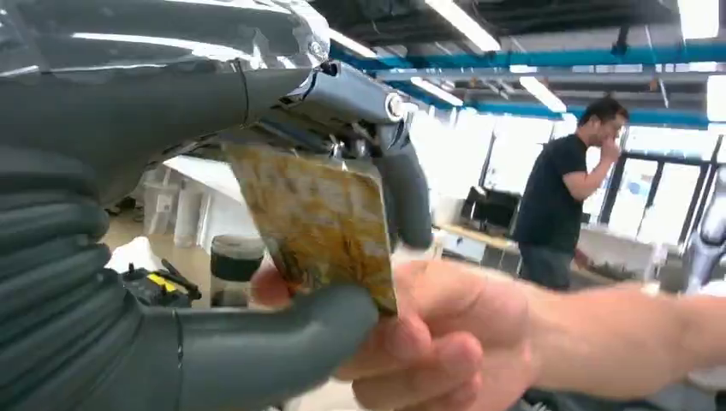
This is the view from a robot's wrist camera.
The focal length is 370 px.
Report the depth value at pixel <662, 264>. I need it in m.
roughly 1.92 m

